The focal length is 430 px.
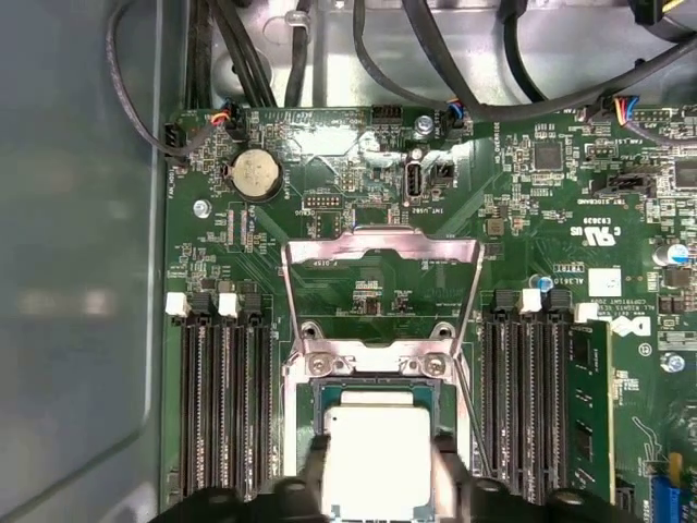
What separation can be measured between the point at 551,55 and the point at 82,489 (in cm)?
25.1

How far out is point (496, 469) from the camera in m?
0.173

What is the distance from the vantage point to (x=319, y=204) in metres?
0.182

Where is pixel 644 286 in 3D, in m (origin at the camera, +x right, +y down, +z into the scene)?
(0.122, 0.007, 0.176)

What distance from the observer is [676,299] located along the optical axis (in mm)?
174

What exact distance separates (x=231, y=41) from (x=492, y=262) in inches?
6.00

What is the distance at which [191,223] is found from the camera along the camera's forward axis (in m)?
0.184

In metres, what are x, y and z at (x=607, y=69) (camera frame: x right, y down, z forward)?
(0.119, -0.091, 0.195)

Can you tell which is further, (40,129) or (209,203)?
(209,203)

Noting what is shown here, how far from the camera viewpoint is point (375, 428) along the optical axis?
169mm

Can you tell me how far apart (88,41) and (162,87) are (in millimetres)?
46

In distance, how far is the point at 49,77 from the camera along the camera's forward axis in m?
0.121

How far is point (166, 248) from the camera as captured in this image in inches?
7.24

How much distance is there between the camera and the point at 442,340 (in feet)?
0.565

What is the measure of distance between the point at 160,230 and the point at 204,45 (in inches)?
3.62

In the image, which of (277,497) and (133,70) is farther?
(133,70)
